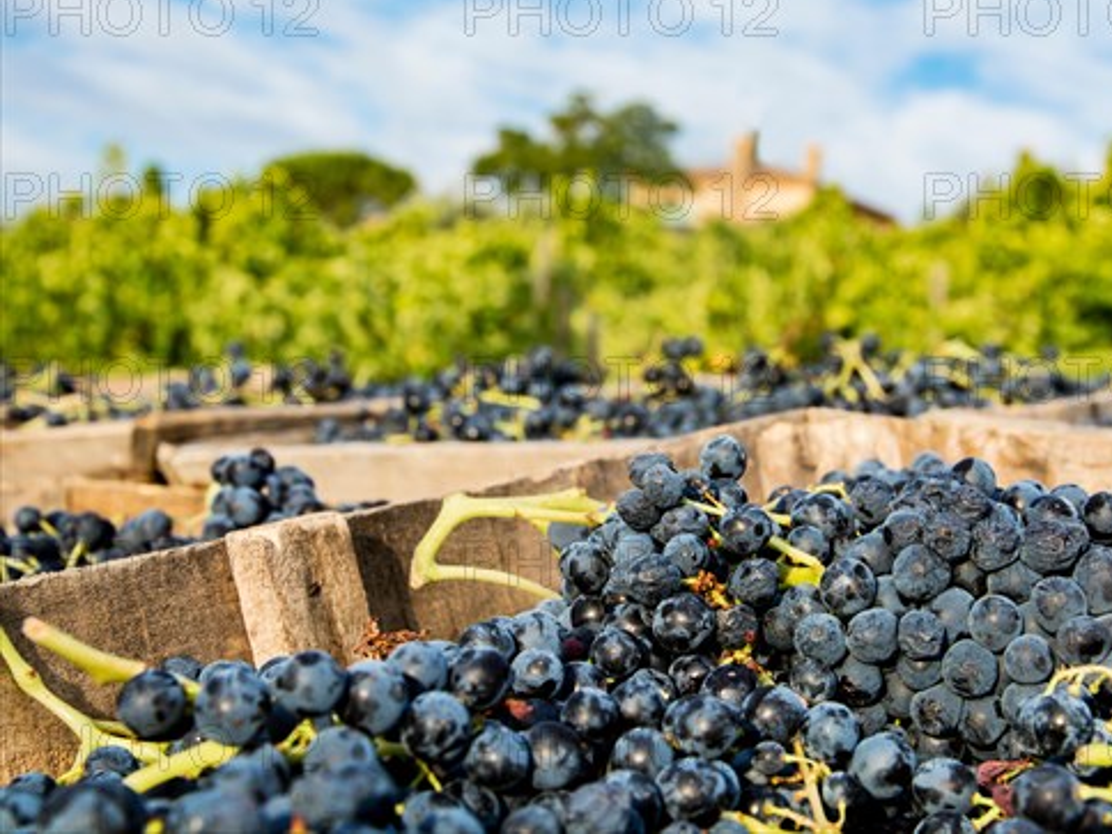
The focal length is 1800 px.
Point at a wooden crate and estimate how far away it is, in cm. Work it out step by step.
Pixel: (394, 462)
Edge pixels: (159, 467), (651, 444)
Apparent span = sqrt((651 - 159)**2 + (467 - 444)**2) = 493 px
Real span ~ 33.0 cm
Distance from the camera = focal length * real span / apparent span = 1800 * 33.0 / 493 = 120.5 cm
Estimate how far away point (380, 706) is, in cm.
71.4
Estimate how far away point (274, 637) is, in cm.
87.7
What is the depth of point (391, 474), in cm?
120.6
